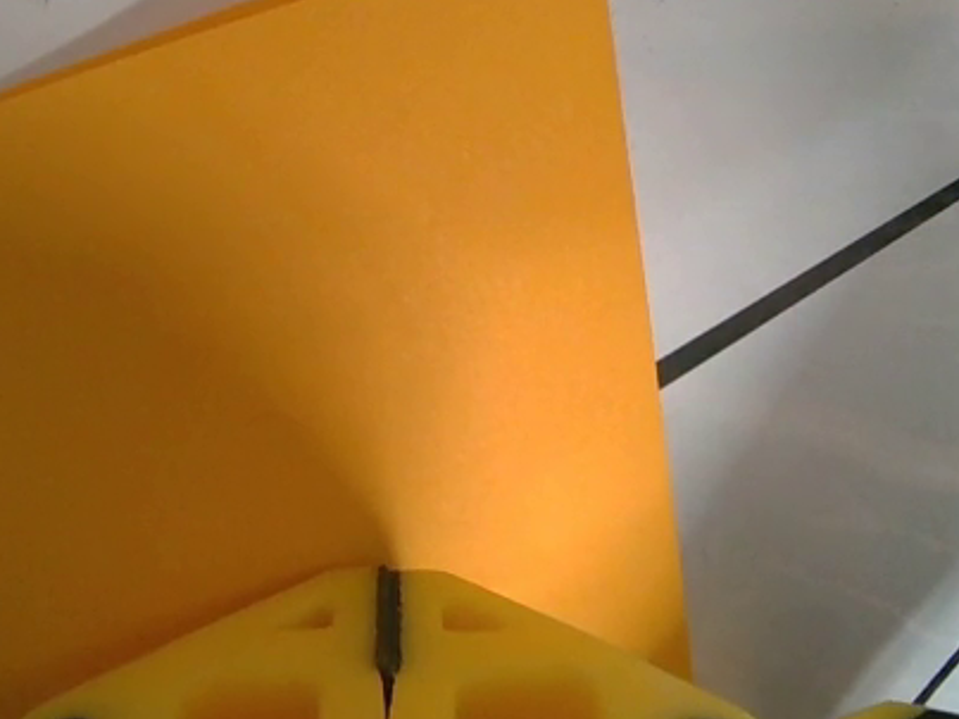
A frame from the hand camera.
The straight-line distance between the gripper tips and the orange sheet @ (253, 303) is 0.037 m.
